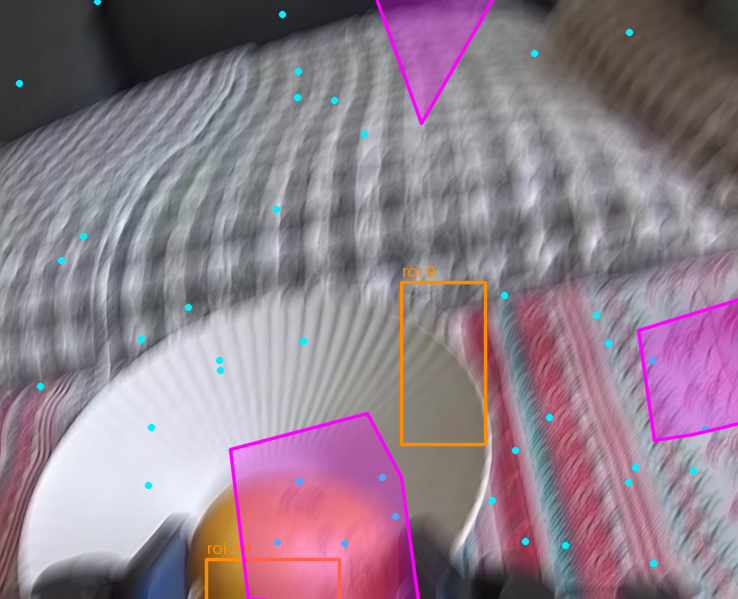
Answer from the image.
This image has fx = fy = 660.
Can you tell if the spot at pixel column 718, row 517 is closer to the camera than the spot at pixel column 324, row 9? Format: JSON {"answer": true}
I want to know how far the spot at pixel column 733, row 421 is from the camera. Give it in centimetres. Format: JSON {"answer_cm": 25.2}
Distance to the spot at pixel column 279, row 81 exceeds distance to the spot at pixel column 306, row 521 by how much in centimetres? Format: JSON {"answer_cm": 55.2}
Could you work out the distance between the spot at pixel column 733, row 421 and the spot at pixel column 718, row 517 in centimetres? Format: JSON {"answer_cm": 4.9}
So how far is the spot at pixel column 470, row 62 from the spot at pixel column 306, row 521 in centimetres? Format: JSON {"answer_cm": 52.2}
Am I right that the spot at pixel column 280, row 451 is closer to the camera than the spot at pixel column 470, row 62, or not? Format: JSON {"answer": true}
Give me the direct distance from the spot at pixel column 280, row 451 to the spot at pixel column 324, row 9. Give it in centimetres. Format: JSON {"answer_cm": 61.9}
